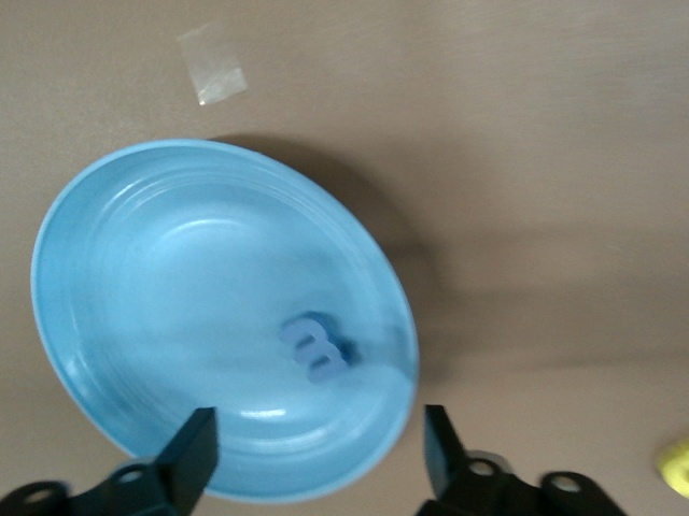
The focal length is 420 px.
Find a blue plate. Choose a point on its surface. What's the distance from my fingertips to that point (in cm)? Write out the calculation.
Where the fingertips would meet: pixel (321, 420), depth ≈ 16.4 cm
Blue plate: pixel (129, 270), depth ≈ 22.1 cm
Forward = object depth - fingertip depth = 22.1 - 16.4 = 5.7 cm
Right of the fingertips ≈ -10.6 cm
Down from the fingertips ≈ -5.8 cm
Distance = √(forward² + right² + down²) = √(5.7² + (-10.6)² + (-5.8)²) = 13.4 cm
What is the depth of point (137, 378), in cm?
24.2
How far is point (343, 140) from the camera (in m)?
0.181
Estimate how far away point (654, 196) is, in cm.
16.6
